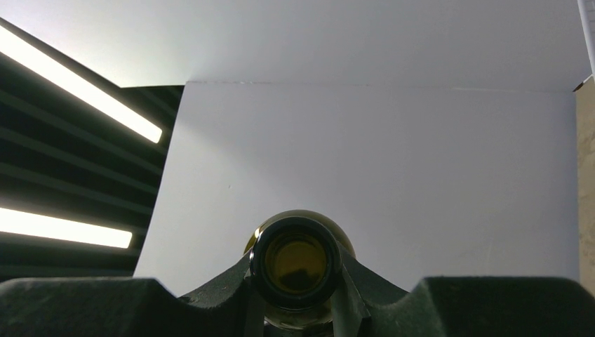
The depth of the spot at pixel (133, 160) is 6.8 ft.
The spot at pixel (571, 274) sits 1.7 ft from the camera.
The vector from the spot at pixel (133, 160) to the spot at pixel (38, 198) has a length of 1.9 ft.
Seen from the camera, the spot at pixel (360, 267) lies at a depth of 0.3 ft.
